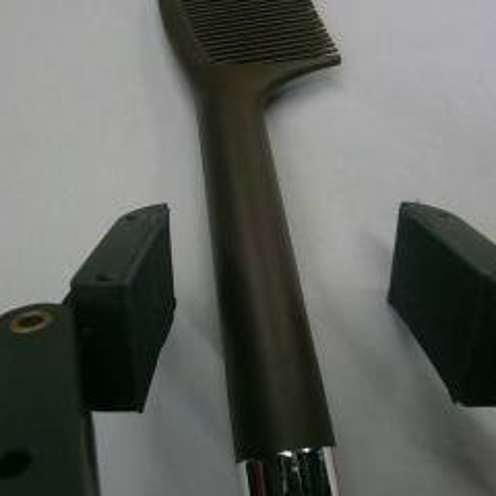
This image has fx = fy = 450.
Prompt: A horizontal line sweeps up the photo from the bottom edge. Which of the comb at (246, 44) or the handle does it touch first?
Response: the handle

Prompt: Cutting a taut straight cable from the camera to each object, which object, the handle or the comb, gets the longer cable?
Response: the comb

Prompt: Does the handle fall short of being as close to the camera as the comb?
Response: no

